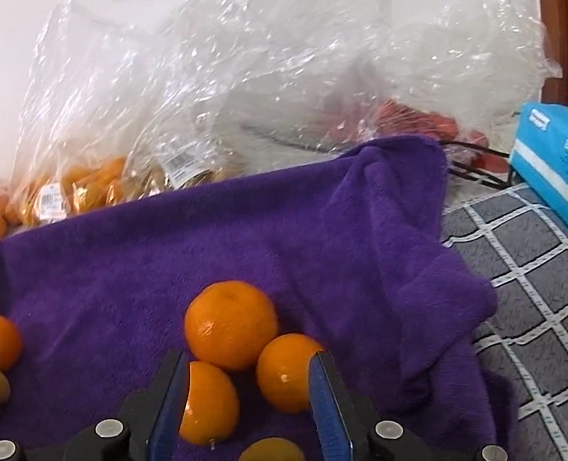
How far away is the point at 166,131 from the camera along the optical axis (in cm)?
28.3

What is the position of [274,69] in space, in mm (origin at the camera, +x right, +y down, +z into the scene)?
(-5, -117, 245)

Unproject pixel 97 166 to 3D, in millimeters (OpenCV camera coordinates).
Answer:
(-184, -69, 327)

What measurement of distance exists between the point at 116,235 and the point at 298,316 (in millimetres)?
161

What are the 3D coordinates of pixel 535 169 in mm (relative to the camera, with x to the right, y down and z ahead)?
(183, -49, 216)

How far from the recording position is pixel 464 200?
0.774 ft

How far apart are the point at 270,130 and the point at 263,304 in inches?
6.65

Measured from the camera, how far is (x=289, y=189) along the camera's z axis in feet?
0.815

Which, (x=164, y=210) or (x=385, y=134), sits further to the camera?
(x=385, y=134)

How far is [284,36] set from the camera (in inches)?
8.76

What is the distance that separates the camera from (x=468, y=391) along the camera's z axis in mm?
107

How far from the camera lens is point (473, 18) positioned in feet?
0.927

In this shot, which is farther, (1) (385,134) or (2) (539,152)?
(1) (385,134)

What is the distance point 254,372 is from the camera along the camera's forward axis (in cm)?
15.9

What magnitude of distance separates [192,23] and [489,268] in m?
0.328

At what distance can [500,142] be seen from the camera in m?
0.295

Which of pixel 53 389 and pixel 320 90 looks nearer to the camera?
pixel 53 389

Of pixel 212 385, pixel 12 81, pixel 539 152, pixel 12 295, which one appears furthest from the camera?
pixel 12 81

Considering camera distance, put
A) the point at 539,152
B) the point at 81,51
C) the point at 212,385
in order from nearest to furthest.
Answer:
the point at 212,385
the point at 539,152
the point at 81,51

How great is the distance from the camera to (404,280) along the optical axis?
0.534ft

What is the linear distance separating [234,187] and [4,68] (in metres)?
0.361

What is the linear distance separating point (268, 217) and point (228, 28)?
141 millimetres

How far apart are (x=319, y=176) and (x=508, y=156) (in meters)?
0.181
